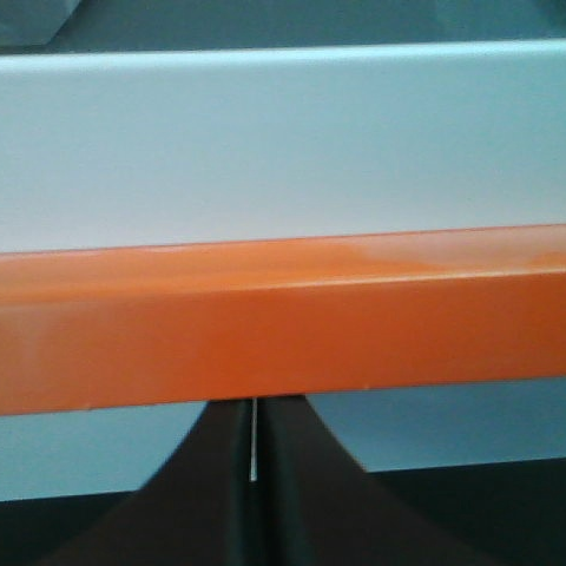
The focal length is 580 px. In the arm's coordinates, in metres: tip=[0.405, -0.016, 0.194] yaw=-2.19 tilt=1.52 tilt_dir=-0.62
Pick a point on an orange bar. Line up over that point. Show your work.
Orange bar: at (268, 320)
Going straight down, the gripper lands at: (255, 402)
Gap right in the image ≈ 0.003 m
Gap up in the image ≈ -0.010 m (measured in the arm's xy plane; from this camera angle, the point appears above the landing spot)
Image right, in the arm's axes = (cos(yaw), sin(yaw)) = (cos(-2.19), sin(-2.19)) = (-0.580, -0.814)
Image up, in the arm's axes = (-sin(yaw), cos(yaw)) = (0.814, -0.580)
Move = gap right · image right + gap up · image up = 0.003 · (-0.580, -0.814) + (-0.010) · (0.814, -0.580) = (-0.010, 0.003) m
New position = tip + move = (0.405, -0.016) + (-0.010, 0.003) = (0.395, -0.013) m
Distance to move = √((-0.010)² + 0.003²) = 0.010 m
Lined up to begin with (within 0.02 m)? 0.010 < 0.02, so yes
